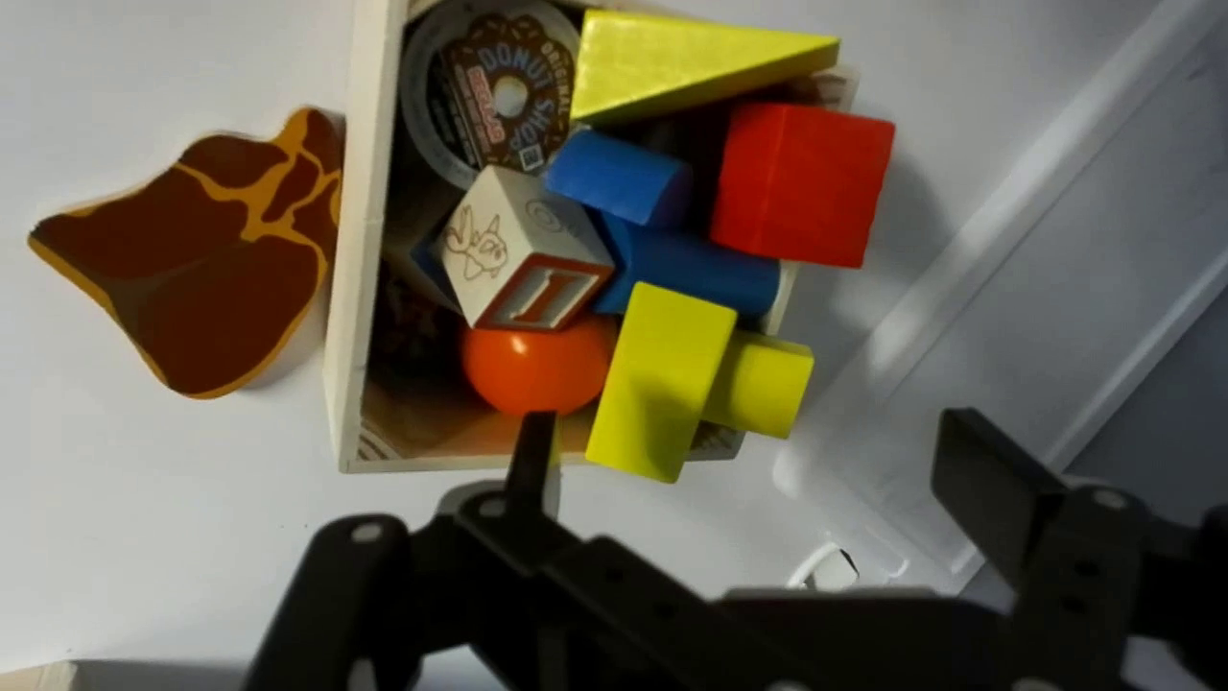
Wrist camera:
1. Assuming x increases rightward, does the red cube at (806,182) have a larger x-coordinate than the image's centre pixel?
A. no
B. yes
B
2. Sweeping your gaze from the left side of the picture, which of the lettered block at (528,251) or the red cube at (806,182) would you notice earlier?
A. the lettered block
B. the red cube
A
